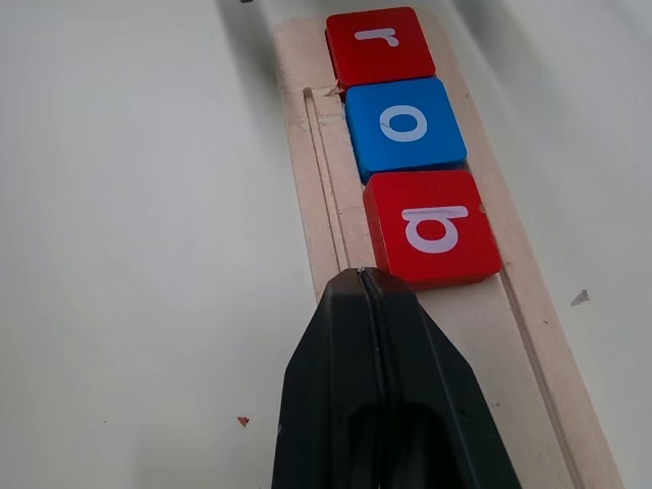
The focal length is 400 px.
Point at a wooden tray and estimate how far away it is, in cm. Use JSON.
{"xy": [501, 321], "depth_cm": 9.7}
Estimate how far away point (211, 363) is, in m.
0.097
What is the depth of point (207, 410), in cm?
9.3
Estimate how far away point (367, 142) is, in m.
0.105
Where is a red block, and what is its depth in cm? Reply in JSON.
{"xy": [433, 239], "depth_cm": 9.5}
